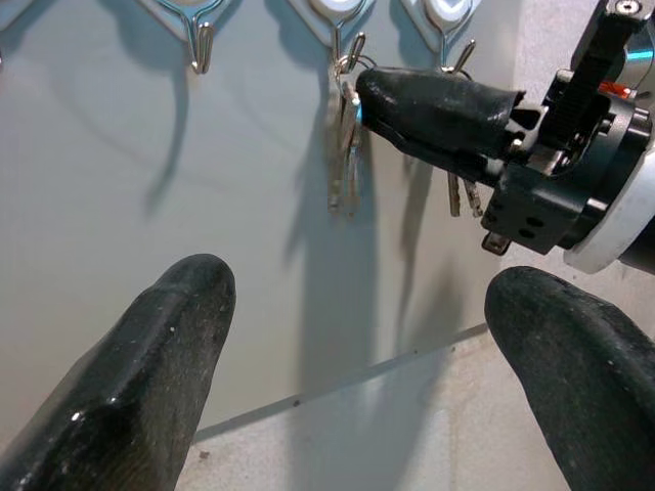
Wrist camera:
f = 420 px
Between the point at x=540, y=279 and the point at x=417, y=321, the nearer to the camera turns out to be the point at x=540, y=279.
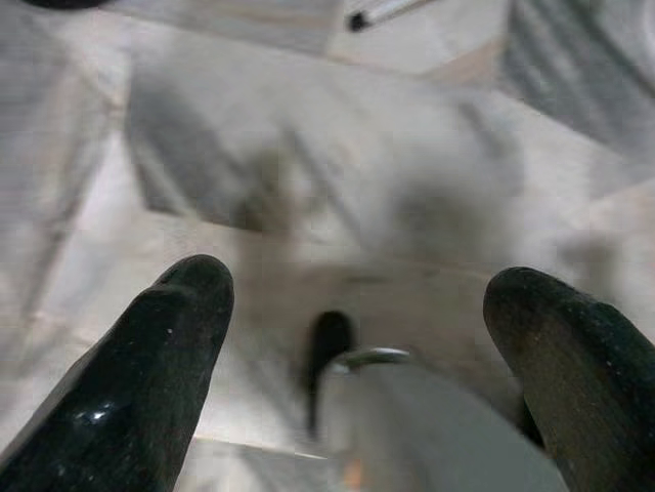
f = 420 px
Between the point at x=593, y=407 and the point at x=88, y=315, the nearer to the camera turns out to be the point at x=593, y=407.
